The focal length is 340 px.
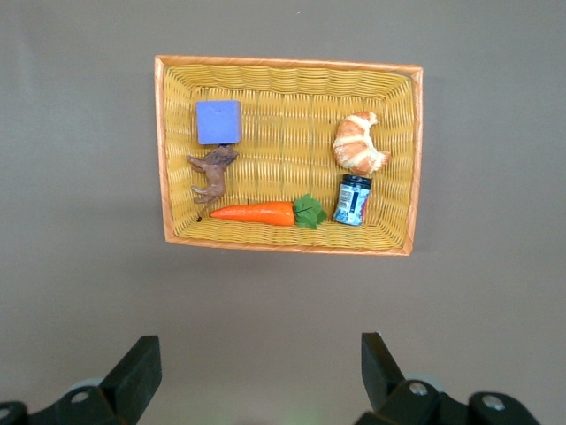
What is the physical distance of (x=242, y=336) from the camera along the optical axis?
0.619 metres

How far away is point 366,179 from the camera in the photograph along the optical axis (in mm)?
545

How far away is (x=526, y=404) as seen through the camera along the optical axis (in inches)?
24.81

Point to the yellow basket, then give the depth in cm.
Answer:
[287,63], 48.9 cm

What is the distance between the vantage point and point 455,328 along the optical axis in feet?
2.007

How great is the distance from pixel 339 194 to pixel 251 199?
14.9 cm

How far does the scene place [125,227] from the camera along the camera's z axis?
59.7 centimetres

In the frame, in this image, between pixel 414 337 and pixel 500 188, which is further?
pixel 414 337

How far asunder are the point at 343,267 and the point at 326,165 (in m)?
0.181

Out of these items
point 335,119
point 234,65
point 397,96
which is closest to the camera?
point 234,65

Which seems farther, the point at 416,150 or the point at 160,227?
the point at 160,227

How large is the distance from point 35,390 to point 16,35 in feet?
2.070

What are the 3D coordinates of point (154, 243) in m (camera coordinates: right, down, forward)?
(-0.230, 0.051, 0.600)

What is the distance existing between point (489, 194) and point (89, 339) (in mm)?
758

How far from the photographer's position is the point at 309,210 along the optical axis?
0.554 metres

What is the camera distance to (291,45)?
0.550m

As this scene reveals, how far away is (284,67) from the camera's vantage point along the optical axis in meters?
0.498

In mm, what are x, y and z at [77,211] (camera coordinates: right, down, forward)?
(-364, -5, 595)
